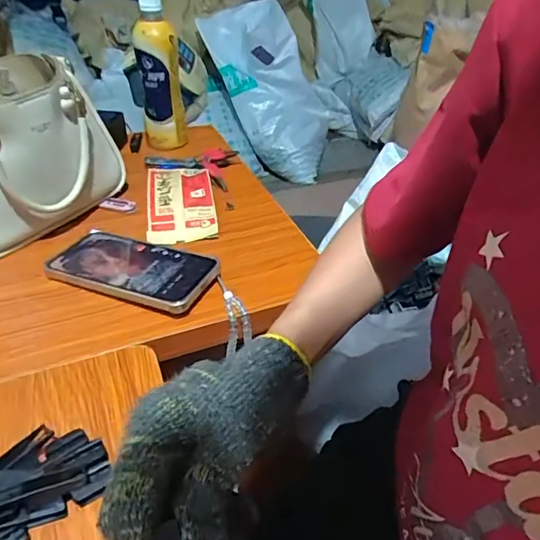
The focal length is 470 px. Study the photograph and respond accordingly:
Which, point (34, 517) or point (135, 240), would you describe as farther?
point (135, 240)

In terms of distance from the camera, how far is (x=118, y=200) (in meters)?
0.614

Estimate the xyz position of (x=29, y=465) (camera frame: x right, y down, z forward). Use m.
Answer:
(-0.157, 0.127, 0.326)

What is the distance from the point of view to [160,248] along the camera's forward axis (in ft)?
1.692

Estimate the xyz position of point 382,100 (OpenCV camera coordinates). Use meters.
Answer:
(0.490, -0.737, 1.992)

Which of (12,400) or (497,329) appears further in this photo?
(12,400)

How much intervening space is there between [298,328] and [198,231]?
288 millimetres

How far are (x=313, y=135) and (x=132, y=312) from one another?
1.621 m

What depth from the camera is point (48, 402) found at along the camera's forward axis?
1.240 ft

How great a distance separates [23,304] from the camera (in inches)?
18.42

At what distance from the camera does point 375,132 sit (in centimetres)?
205.8

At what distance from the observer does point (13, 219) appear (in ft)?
1.663

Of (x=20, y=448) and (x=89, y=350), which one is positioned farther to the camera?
(x=89, y=350)

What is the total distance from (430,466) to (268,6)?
1.768m

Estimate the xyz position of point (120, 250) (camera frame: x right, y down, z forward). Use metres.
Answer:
(-0.160, -0.021, 0.519)

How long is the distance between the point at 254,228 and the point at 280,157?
1332 mm

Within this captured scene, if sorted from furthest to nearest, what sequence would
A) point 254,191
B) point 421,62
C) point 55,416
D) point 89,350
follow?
point 421,62
point 254,191
point 89,350
point 55,416

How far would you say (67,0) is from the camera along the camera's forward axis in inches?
80.47

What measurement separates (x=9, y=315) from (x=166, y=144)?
0.393m

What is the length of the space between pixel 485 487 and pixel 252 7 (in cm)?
185.1

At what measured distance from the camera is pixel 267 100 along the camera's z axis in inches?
70.31

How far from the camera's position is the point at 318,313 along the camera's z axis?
32.1 cm

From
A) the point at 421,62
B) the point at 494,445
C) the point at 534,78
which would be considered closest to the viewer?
the point at 534,78
